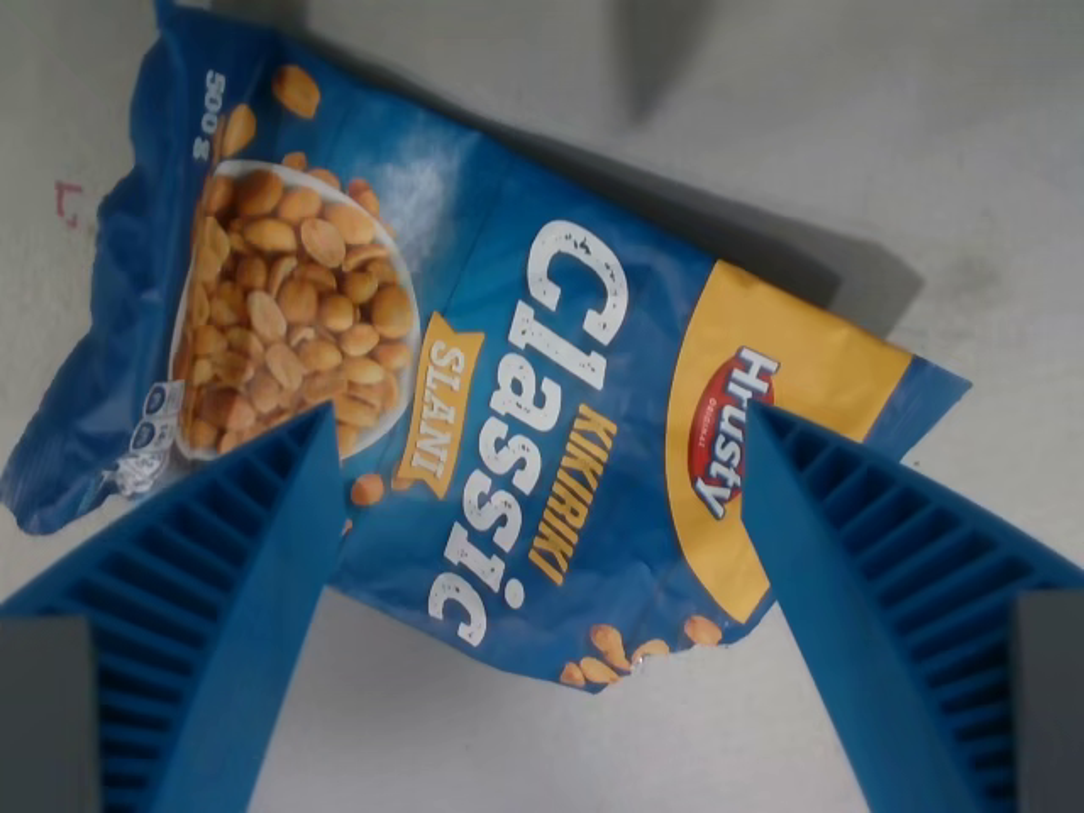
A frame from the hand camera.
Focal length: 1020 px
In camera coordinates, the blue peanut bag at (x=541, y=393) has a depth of 28.0cm.
